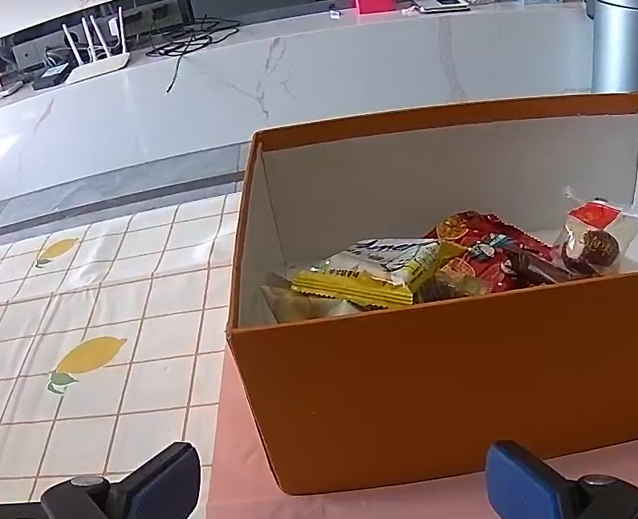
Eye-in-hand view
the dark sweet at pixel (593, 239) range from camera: 33.5 centimeters
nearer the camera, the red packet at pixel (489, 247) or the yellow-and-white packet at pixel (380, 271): the yellow-and-white packet
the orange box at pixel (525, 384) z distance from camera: 25.3 centimeters
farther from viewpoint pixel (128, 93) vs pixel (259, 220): pixel (128, 93)
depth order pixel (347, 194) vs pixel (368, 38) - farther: pixel (368, 38)
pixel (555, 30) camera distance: 161.7 centimeters
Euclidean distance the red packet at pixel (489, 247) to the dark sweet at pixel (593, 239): 7.8 centimeters
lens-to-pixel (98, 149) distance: 171.6 centimeters
